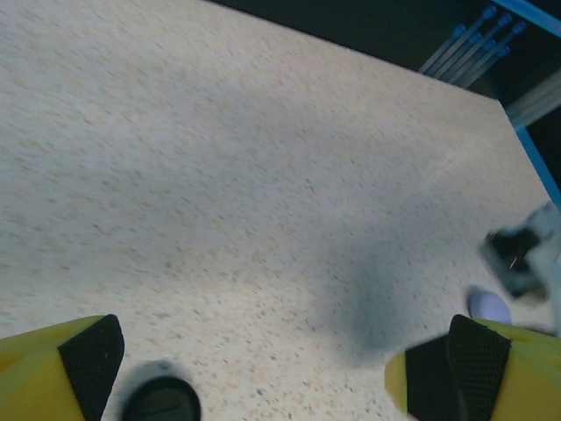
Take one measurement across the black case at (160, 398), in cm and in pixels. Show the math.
Actual size ~ 4.2 cm
Edge pixels: (129, 398), (198, 398)
Size in pixels = 198 - 129 = 69 px
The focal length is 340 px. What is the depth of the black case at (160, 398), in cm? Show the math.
Distance from the camera = focal length * actual size / size in pixels = 340 * 4.2 / 69 = 20.7 cm
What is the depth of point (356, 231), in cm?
36.4
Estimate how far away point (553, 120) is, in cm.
66.4
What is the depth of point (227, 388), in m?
0.244
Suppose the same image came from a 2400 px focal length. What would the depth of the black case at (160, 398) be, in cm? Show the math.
Distance from the camera = focal length * actual size / size in pixels = 2400 * 4.2 / 69 = 146.1 cm
